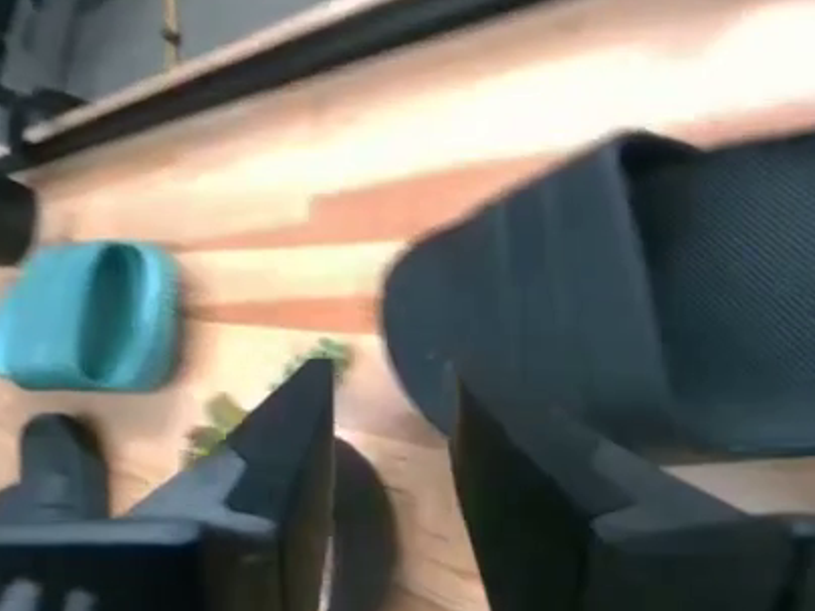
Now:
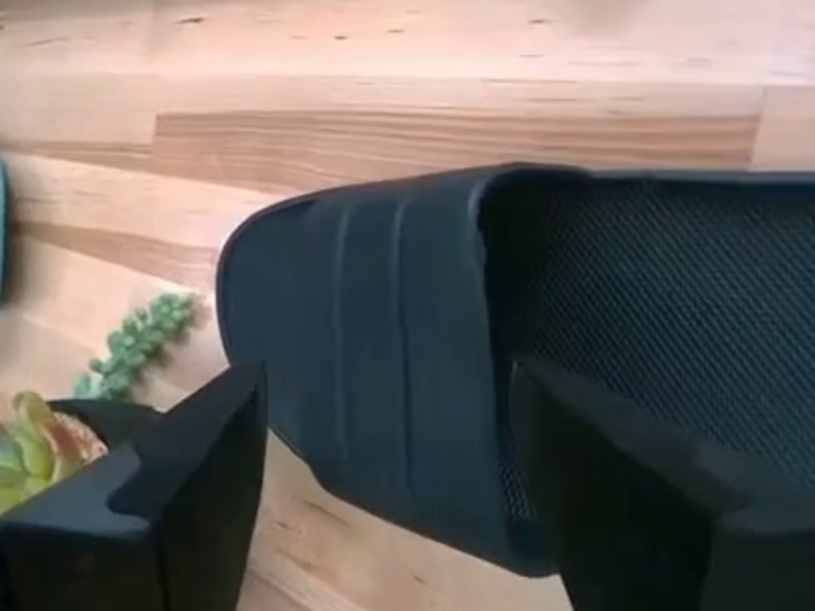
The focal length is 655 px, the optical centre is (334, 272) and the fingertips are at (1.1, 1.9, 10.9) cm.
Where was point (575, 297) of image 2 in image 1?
[709, 257]
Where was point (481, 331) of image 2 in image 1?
[639, 274]
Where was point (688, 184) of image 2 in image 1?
[788, 140]
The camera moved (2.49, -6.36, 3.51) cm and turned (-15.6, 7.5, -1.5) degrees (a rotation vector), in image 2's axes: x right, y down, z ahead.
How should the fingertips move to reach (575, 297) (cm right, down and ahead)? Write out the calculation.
In image 1: (709, 257)
Lens distortion: small
Corrected for the turn = (709, 257) rotated by (15.6, -7.5, 1.5) degrees = (617, 88)
Shift in y = 88 - 297 = -209 px
Pixels from centre = 88 - 272 = -184 px
Depth = (focal length * move down - pixels from centre * move ahead) / shift = (655 * (-6.36) - (-184) * 3.51) / (-209) = (-4165.8 - (-645.84)) / (-209) = -3519.96 / (-209) = 16.8 cm
Right of the camera = (x - centre x) * depth / focal length = (575 - 334) * 16.8 / 655 = 6.2 cm
Down from the camera = (y - centre y) * depth / focal length = (297 - 272) * 16.8 / 655 = 0.6 cm
Offset = (right, down, depth) - fingertips = (6.2, 0.6, 16.8) - (1.1, 1.9, 10.9) = (5.1, -1.3, 5.9) cm
If I closed now, would that point be between the fingertips? no
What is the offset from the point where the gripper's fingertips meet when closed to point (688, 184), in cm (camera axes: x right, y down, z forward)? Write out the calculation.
In image 1: (788, 140)
Lens distortion: small
Corrected for the turn = (788, 140) rotated by (15.6, -7.5, 1.5) degrees = (710, -30)
Shift in y = -30 - 184 = -214 px
Pixels from centre = -30 - 272 = -302 px
Depth = (focal length * move down - pixels from centre * move ahead) / shift = (655 * (-6.36) - (-302) * 3.51) / (-214) = (-4165.8 - (-1060.02)) / (-214) = -3105.78 / (-214) = 14.5 cm
Right of the camera = (x - centre x) * depth / focal length = (688 - 334) * 14.5 / 655 = 7.8 cm
Down from the camera = (y - centre y) * depth / focal length = (184 - 272) * 14.5 / 655 = -1.9 cm
Offset = (right, down, depth) - fingertips = (7.8, -1.9, 14.5) - (1.1, 1.9, 10.9) = (6.7, -3.8, 3.6) cm
If I closed now, would that point be between the fingertips? no
